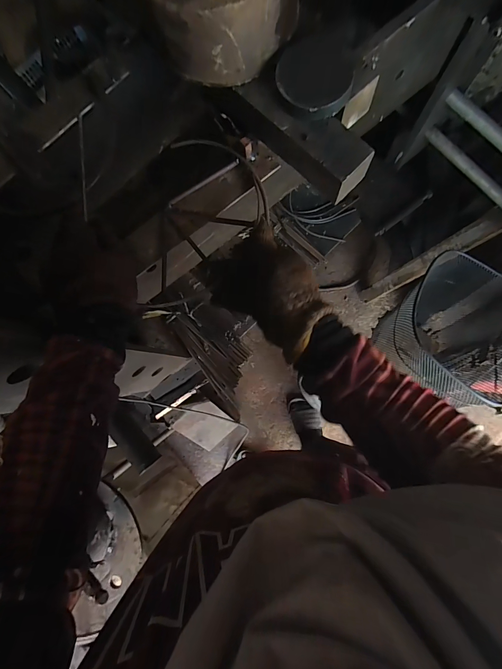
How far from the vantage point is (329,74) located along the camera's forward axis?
0.328m

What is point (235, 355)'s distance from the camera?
2.983 ft

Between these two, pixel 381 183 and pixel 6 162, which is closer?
pixel 6 162

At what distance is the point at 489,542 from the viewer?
172mm

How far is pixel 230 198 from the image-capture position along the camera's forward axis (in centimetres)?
38.8

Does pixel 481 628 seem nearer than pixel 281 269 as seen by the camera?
Yes

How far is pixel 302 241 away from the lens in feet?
3.120

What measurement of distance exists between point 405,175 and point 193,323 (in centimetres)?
74.3

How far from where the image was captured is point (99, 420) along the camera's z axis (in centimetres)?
31.0

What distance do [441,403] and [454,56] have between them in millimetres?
579

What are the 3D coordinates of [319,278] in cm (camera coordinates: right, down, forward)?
(27.5, -22.6, 129.5)

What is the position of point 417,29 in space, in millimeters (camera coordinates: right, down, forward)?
(219, -403, 425)

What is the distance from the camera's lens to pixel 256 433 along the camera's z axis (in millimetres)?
1291

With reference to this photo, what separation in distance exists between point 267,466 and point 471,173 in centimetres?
74.0

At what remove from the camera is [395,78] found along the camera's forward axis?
1.612 feet

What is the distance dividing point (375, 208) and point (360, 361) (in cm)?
84.1

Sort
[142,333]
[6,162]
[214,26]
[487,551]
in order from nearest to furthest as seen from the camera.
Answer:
[487,551] < [214,26] < [6,162] < [142,333]

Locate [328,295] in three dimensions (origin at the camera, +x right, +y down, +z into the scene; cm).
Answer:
(31.2, -15.8, 130.8)

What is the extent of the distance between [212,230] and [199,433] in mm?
837

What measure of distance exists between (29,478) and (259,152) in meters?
0.403

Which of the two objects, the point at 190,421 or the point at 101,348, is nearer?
the point at 101,348

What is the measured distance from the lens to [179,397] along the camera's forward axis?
1096mm

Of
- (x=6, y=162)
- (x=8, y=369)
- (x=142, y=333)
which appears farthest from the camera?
(x=142, y=333)
